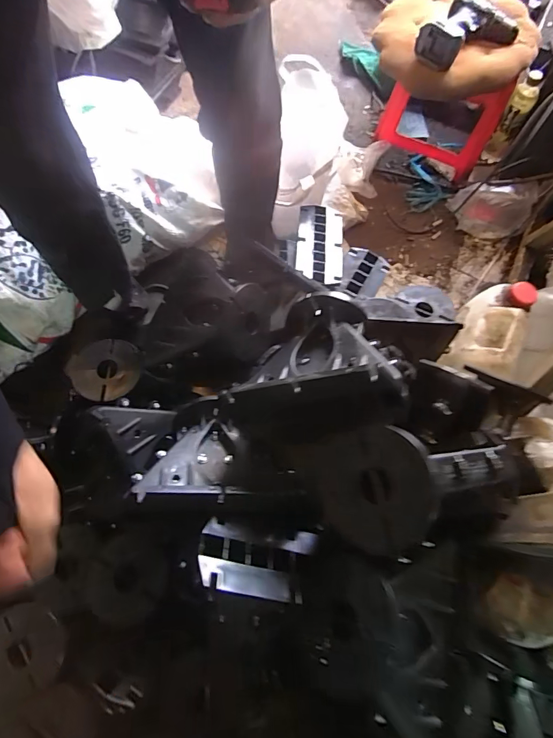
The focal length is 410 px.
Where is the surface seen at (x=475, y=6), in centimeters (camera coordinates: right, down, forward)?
(43.2, -78.8, 88.6)

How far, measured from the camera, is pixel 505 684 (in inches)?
17.64

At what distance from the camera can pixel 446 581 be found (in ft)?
1.541

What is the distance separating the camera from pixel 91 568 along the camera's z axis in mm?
586

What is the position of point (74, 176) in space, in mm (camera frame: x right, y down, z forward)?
(-268, -256, 542)

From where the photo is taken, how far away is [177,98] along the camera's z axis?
1145 mm

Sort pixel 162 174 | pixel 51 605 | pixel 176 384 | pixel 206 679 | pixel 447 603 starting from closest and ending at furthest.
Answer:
pixel 447 603 < pixel 206 679 < pixel 51 605 < pixel 176 384 < pixel 162 174

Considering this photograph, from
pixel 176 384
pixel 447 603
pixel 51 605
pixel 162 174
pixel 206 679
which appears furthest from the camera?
pixel 162 174

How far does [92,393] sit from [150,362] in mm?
122

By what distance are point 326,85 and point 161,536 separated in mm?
917

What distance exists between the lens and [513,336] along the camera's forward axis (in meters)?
0.657

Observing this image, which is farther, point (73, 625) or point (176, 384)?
point (176, 384)

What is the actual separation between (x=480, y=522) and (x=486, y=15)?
3.461 ft

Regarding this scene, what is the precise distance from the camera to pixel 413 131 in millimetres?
1156

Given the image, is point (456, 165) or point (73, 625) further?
point (456, 165)

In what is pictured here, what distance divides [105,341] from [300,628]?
52.8 cm

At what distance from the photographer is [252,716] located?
0.507 m

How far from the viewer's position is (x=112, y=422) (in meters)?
0.543

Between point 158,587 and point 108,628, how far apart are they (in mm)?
79

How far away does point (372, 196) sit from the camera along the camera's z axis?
103.1 centimetres

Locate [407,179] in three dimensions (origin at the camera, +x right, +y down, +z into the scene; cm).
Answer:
(34.8, -50.1, 108.2)

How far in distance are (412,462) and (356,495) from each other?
2.72 inches

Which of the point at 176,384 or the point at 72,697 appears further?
the point at 176,384
